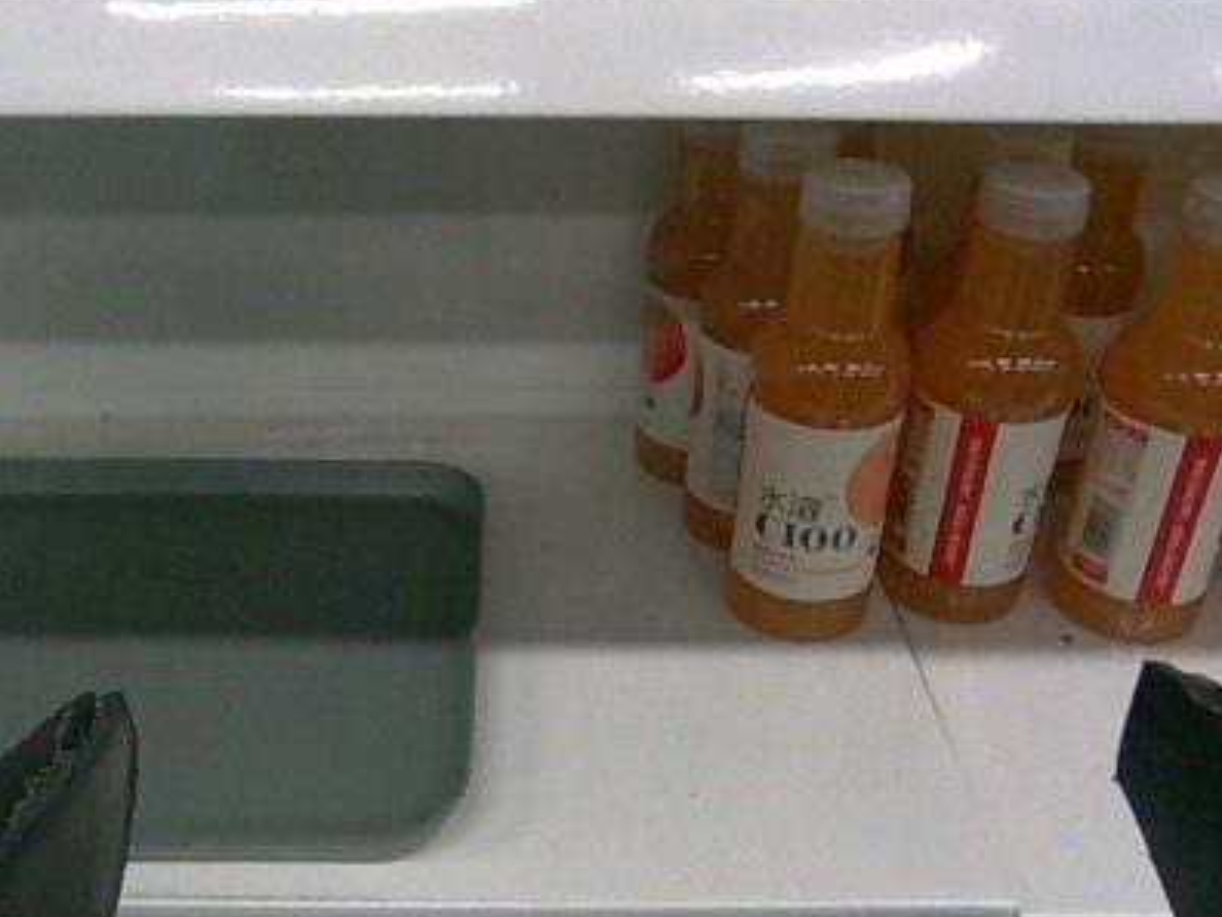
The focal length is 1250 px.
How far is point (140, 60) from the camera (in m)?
0.250
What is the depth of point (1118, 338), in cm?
50.7
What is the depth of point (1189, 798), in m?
0.093
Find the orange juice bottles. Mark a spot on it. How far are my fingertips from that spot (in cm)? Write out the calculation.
Where the fingertips would meet: at (626, 731), depth: about 10.1 cm
Orange juice bottles: at (985, 406), depth: about 49.4 cm
Forward = object depth - fingertip depth = 49.4 - 10.1 = 39.3 cm
Right of the fingertips: about 17.8 cm
Down from the fingertips: about -4.0 cm
Total distance = sqrt(forward^2 + right^2 + down^2) = sqrt(39.3^2 + 17.8^2 + (-4.0)^2) = 43.3 cm
